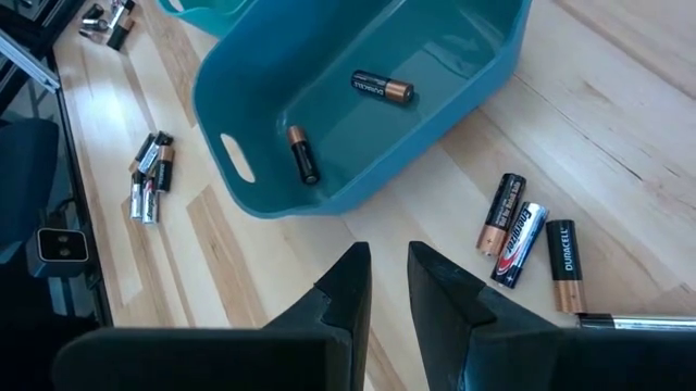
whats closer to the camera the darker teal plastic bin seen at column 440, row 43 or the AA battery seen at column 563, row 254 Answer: The AA battery.
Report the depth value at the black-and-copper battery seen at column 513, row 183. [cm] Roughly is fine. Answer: 21 centimetres.
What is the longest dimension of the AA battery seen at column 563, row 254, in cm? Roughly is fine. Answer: 5 centimetres.
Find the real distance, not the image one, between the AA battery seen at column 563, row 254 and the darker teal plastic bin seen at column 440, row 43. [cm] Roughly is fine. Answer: 16 centimetres.
